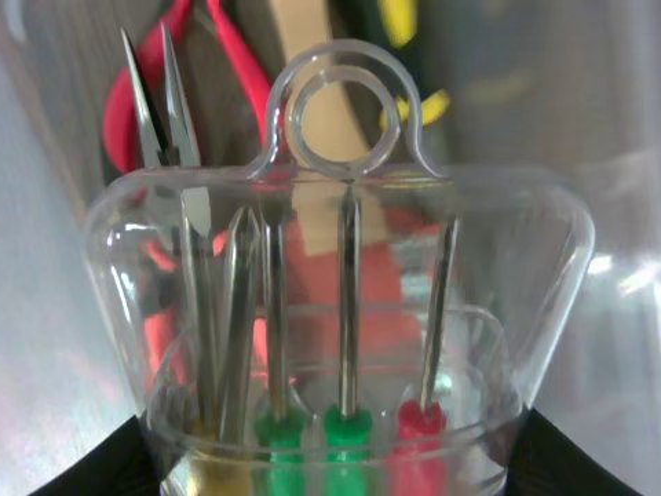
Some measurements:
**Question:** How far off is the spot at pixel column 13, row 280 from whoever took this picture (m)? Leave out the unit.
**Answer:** 0.188

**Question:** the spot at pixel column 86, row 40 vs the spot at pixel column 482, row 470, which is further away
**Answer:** spot at pixel column 86, row 40

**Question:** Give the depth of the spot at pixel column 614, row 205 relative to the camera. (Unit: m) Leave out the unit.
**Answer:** 0.217

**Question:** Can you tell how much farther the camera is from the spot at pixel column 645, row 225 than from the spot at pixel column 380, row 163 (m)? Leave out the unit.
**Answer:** 0.034

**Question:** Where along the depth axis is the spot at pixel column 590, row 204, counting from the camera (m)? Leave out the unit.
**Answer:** 0.215

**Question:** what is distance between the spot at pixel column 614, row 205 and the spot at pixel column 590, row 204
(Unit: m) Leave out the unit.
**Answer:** 0.014

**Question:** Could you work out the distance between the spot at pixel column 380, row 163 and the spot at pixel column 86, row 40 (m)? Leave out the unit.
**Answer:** 0.126

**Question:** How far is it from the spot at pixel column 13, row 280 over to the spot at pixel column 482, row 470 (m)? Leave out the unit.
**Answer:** 0.196

